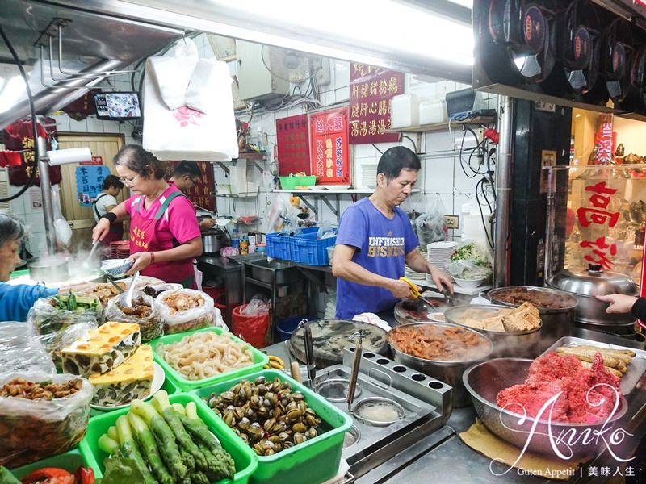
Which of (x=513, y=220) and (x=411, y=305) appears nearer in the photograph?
(x=411, y=305)

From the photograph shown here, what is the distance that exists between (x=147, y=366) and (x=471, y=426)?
108cm

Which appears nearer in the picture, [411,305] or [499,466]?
[499,466]

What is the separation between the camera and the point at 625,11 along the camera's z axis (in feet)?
6.86

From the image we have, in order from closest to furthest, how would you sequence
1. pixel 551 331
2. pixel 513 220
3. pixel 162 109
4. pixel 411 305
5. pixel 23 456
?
pixel 23 456, pixel 162 109, pixel 551 331, pixel 411 305, pixel 513 220

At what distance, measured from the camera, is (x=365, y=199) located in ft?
9.30

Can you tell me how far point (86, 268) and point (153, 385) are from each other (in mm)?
1878

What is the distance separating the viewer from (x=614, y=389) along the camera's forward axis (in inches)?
53.1

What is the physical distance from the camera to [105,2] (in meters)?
1.07

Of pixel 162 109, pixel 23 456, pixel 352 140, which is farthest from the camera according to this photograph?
pixel 352 140

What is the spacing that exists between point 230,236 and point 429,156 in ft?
11.6

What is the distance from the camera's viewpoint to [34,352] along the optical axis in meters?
1.30

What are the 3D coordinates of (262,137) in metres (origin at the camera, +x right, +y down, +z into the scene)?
(-0.93, -1.59, 6.30)

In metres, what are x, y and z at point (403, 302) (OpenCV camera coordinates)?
(0.47, 0.35, 2.40)

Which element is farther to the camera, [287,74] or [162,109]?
[287,74]

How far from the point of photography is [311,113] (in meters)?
5.45

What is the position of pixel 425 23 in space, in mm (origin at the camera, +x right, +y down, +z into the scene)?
(394, -842, 1599)

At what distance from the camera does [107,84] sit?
8.09 metres

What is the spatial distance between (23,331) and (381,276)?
1902 millimetres

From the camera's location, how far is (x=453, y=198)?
13.2ft

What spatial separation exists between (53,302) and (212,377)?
765 mm

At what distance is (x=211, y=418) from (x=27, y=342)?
2.40ft

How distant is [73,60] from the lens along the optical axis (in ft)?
5.30
